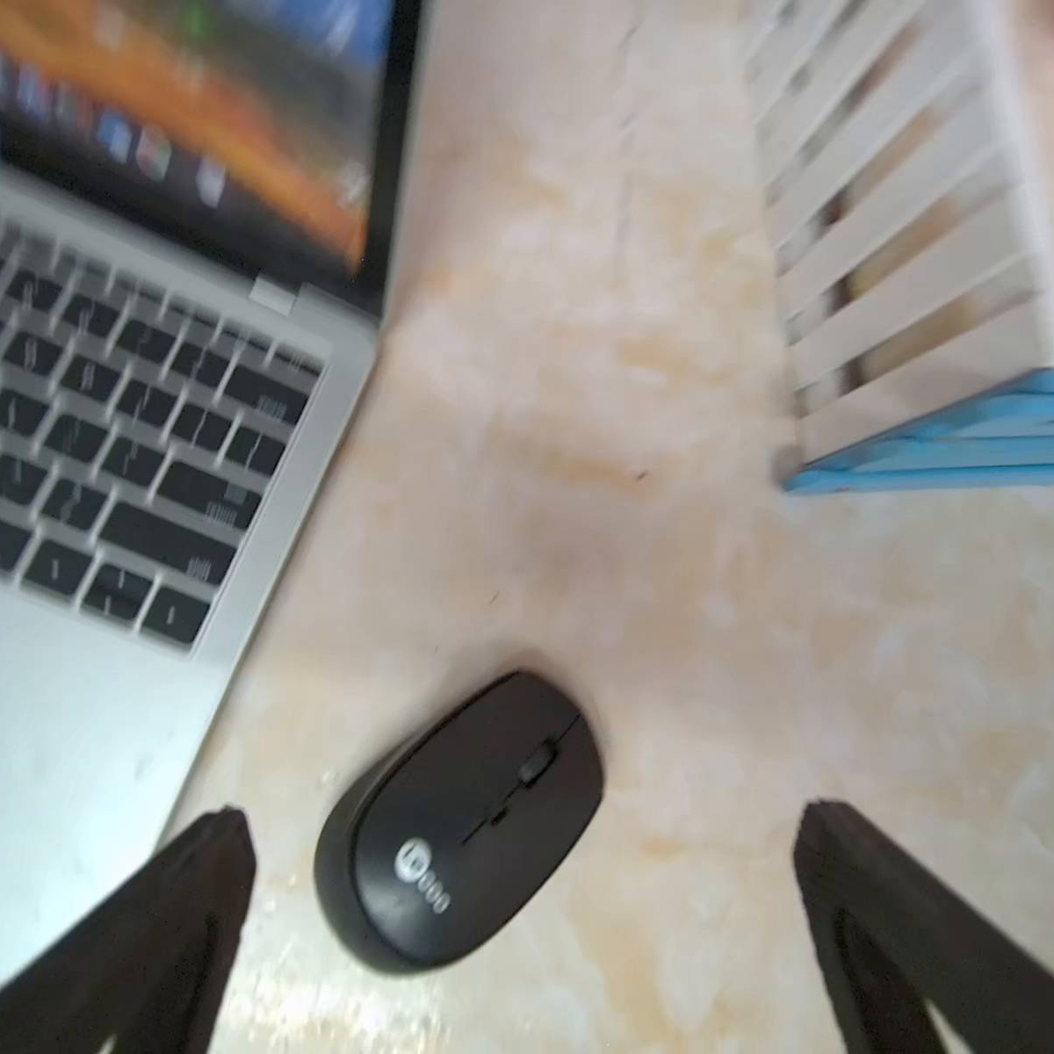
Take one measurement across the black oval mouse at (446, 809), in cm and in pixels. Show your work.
Physical size ≈ 6.0 cm
Opposite edges: (390, 753), (532, 896)
Size in the image = √((532 − 390)² + (896 − 753)²) = 202 px
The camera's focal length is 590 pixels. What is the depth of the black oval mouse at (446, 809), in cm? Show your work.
Depth = focal length × physical size / size in the image = 590 × 6.0 / 202 = 17.5 cm
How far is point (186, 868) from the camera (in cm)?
8.4
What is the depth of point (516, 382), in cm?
23.0
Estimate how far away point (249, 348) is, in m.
0.204
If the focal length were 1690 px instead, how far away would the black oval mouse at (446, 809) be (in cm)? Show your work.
Depth = focal length × physical size / size in the image = 1690 × 6.0 / 202 = 50.2 cm
